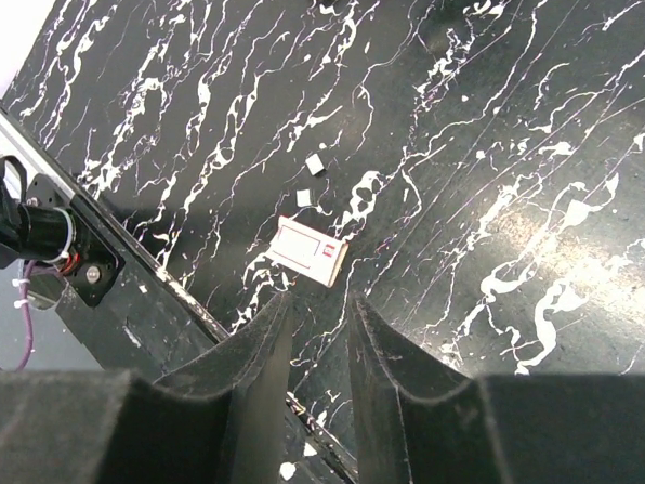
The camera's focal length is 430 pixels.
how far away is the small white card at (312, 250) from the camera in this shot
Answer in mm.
About 366 millimetres
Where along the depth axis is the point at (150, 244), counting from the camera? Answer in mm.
About 458 millimetres
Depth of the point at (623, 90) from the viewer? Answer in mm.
About 295 millimetres
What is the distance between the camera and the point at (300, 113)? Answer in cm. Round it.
About 40 centimetres
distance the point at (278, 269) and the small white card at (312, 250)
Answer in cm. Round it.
About 4 centimetres
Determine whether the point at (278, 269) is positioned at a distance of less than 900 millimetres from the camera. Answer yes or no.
Yes
